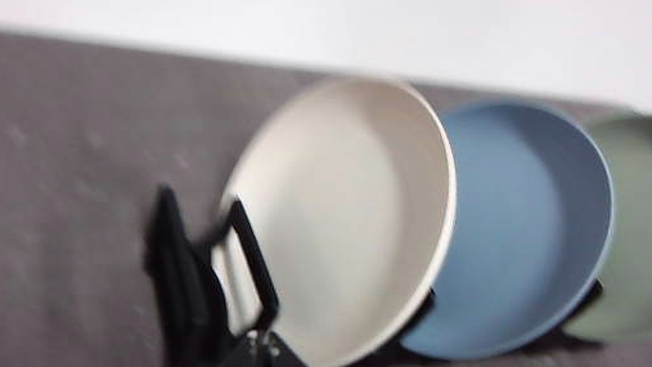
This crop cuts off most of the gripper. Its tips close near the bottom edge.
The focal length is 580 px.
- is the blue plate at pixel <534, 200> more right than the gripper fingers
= Yep
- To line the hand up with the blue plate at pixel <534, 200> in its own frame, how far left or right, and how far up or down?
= 0.197 m right, then 0.054 m down
